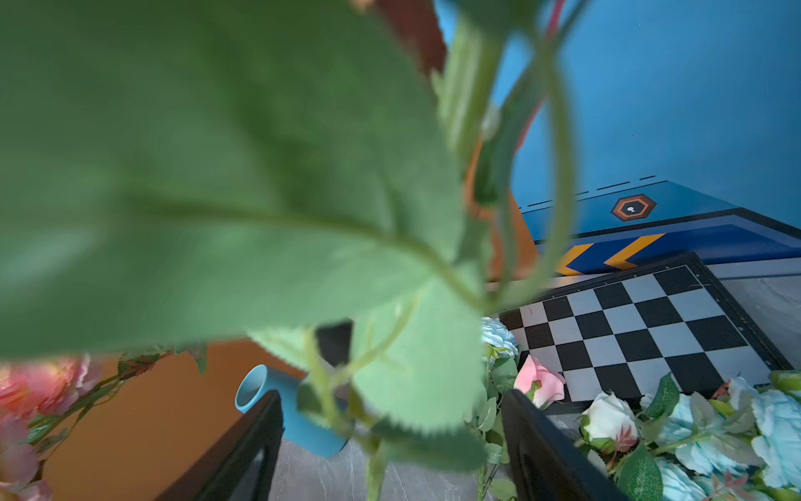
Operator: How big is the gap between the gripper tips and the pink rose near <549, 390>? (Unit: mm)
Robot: about 331 millimeters
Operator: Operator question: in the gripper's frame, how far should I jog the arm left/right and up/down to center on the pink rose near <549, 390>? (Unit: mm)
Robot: right: 190 millimeters / down: 212 millimeters
